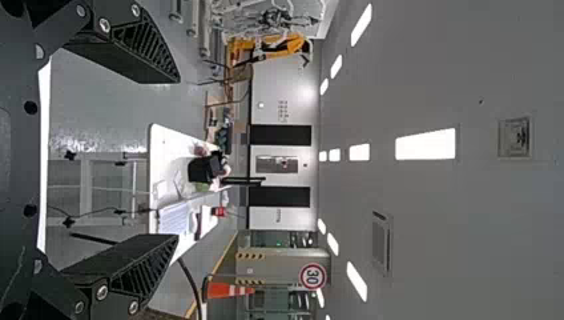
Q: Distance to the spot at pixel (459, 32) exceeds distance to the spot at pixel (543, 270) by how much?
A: About 0.80 m further away.
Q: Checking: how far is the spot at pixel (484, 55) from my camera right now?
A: Estimated at 2.15 m.
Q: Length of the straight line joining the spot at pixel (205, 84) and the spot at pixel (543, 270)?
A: Somewhere around 4.22 m.
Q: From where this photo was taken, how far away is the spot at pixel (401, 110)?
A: It's roughly 3.58 m from the lens.
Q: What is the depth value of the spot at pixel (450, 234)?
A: Looks like 2.54 m.
